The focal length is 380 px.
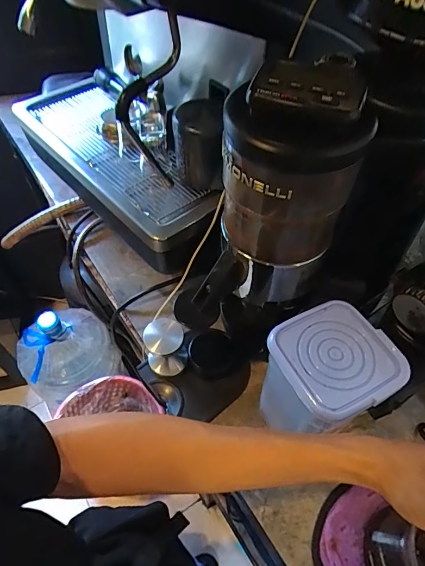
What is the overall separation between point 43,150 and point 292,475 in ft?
1.878

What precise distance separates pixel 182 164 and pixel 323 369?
1.015ft

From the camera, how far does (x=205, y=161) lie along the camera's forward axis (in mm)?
492

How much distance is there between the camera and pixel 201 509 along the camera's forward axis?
1.262m

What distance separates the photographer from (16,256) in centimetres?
154.8

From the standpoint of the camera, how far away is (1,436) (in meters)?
0.262

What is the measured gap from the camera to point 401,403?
538mm

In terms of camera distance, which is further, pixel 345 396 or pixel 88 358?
pixel 88 358

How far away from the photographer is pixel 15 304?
1.670 m

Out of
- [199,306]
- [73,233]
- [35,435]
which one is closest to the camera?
[35,435]

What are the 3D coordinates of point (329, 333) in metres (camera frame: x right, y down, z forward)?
(0.117, 0.051, 0.383)

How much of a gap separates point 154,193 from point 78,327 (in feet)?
2.553

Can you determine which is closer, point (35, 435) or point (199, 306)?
point (35, 435)

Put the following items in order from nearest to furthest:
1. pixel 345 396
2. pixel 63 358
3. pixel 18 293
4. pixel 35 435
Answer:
pixel 35 435 < pixel 345 396 < pixel 63 358 < pixel 18 293

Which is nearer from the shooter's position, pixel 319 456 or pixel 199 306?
pixel 319 456

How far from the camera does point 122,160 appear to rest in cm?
57.1

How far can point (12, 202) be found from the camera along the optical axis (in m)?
1.366

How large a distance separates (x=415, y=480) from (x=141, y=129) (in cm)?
47.2

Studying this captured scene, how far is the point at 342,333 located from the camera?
382 mm

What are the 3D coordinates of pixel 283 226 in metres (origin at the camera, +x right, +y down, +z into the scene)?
(0.067, -0.053, 0.364)

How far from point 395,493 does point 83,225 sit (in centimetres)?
64.1

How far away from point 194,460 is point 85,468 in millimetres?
84

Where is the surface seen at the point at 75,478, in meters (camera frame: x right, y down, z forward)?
(-0.105, 0.150, 0.293)
